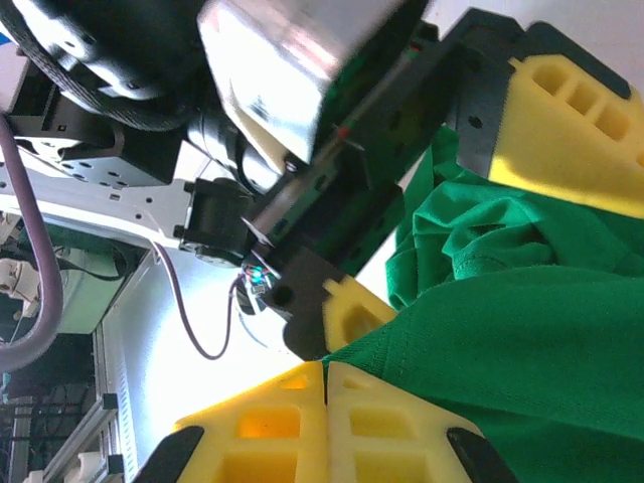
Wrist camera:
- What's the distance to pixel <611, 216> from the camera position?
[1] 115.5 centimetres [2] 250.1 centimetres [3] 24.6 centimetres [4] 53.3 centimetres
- 3
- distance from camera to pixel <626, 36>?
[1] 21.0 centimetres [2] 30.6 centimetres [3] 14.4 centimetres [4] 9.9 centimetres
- 2
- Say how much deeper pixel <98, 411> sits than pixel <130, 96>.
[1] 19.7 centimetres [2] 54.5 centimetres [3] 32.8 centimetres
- 2
